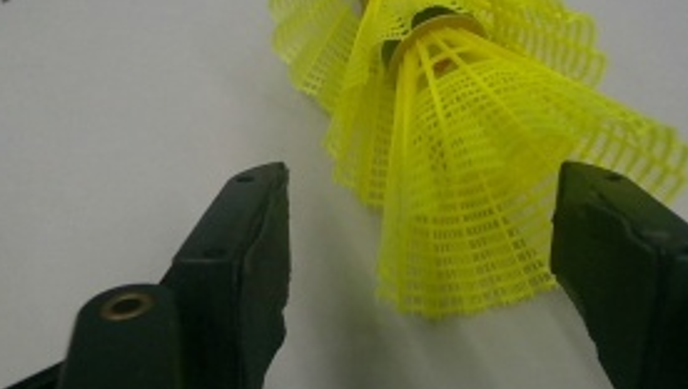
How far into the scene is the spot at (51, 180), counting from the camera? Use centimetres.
Along the camera's viewing axis, the spot at (51, 180) is 14.5 centimetres out.
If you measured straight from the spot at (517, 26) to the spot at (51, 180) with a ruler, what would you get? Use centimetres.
Measured in 3D, the distance from the spot at (517, 26) to the spot at (51, 180) is 12.2 centimetres.
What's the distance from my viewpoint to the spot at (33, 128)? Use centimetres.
The depth of the spot at (33, 128) is 15.3 centimetres.
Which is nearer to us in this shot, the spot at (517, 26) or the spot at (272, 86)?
Depth-wise, of the spot at (517, 26) and the spot at (272, 86), the nearer is the spot at (517, 26).
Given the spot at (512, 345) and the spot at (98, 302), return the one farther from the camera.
Measured from the camera, the farther of the spot at (512, 345) and the spot at (98, 302) is the spot at (512, 345).
